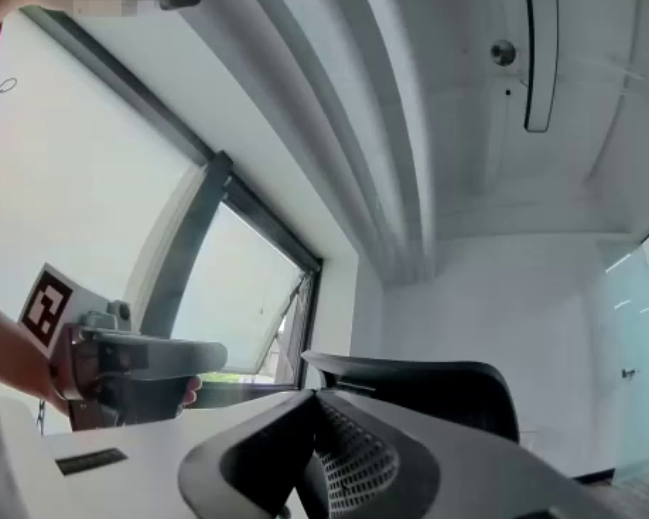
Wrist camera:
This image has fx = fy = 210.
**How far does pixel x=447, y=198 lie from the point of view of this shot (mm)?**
2524 millimeters

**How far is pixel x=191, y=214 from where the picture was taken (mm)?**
665 millimeters

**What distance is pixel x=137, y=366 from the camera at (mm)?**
105 millimeters

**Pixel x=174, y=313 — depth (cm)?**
56.6 centimeters

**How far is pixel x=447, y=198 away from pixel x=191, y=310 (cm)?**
293.6 centimeters

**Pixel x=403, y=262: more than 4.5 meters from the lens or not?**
No

